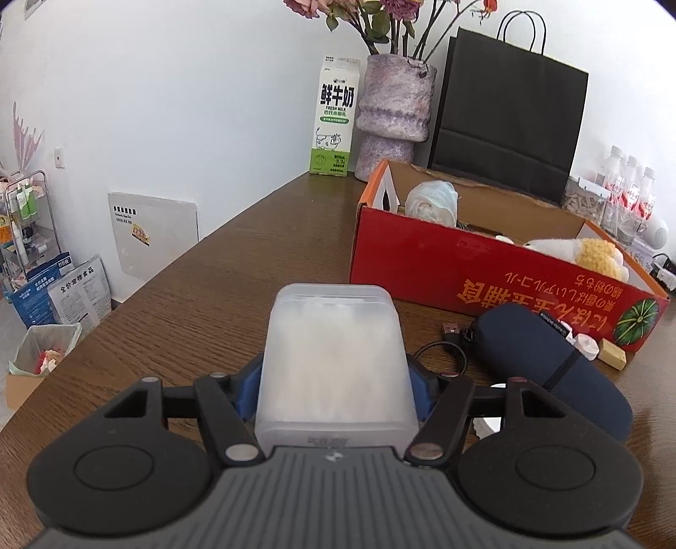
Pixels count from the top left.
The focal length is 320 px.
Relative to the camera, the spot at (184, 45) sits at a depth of 22 in.
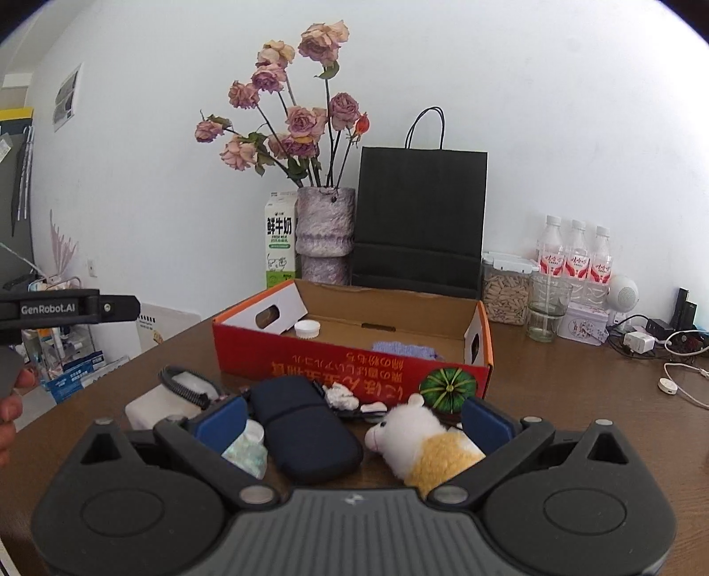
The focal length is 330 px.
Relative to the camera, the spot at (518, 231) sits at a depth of 24 in.
